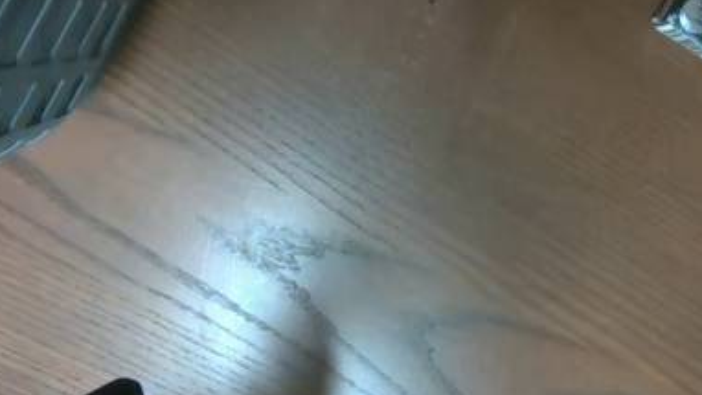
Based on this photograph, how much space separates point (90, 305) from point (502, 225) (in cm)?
23.8

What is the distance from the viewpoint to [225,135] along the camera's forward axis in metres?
0.331

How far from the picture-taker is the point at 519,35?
304mm

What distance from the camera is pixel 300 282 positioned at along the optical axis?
34.5cm

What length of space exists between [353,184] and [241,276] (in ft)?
0.273

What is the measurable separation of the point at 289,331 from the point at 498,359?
12.4 centimetres

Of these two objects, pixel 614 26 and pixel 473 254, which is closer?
pixel 614 26

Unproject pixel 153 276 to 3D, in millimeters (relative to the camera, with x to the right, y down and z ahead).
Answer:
(-109, 45, 353)

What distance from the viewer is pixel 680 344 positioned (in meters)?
0.330

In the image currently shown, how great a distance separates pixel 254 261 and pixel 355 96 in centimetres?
10.9

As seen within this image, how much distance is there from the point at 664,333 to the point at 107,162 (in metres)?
0.329

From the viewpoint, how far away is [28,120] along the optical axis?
266mm

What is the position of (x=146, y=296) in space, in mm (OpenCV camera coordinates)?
(-115, 56, 356)

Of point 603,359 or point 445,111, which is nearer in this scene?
point 445,111

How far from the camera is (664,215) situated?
12.39 inches

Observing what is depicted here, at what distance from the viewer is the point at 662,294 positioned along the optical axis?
0.324m

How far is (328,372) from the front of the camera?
14.00 inches

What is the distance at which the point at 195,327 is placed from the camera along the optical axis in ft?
1.173

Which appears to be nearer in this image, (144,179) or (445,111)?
(445,111)

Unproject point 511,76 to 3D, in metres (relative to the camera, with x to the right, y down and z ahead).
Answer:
(0.085, -0.064, 0.308)

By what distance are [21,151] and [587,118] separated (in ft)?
0.999
